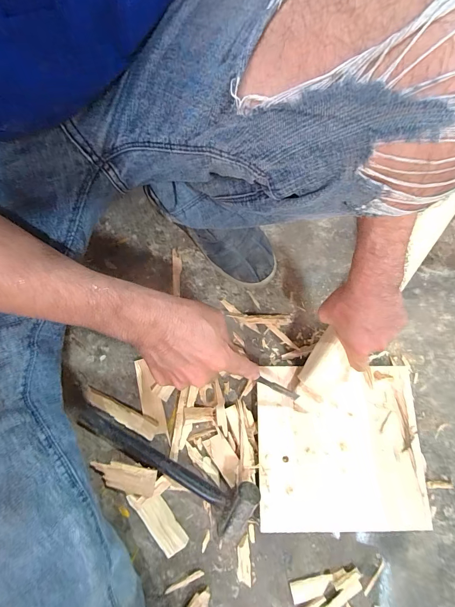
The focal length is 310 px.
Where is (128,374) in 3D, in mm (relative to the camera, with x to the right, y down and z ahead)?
(-161, 115, 508)

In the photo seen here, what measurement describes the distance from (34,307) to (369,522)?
0.499m

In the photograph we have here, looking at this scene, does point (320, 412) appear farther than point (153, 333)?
Yes

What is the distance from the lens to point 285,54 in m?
0.180

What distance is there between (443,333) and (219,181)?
0.477 meters

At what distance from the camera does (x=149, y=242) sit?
1.874 feet

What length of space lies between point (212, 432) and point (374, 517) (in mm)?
253

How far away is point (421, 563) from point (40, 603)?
1.604ft

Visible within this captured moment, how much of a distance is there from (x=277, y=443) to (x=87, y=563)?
26.6 cm

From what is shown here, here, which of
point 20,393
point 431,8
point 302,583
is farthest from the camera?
point 302,583

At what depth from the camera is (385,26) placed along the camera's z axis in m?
0.150

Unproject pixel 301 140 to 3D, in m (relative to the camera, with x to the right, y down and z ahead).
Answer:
(0.045, -0.098, 0.188)

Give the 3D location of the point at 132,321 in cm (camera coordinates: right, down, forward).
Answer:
(-8.9, 1.6, 29.2)

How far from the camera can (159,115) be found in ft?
0.857

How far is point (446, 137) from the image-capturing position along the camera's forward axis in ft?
0.506

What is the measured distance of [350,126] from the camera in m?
0.171

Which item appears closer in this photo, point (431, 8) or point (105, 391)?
point (431, 8)

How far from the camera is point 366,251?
0.346m

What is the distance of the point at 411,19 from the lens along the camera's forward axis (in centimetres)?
14.5

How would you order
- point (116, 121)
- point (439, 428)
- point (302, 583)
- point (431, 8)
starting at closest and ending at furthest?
point (431, 8)
point (116, 121)
point (302, 583)
point (439, 428)

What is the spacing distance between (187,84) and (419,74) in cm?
15.7

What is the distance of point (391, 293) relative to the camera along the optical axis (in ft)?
1.207

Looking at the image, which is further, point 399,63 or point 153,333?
point 153,333
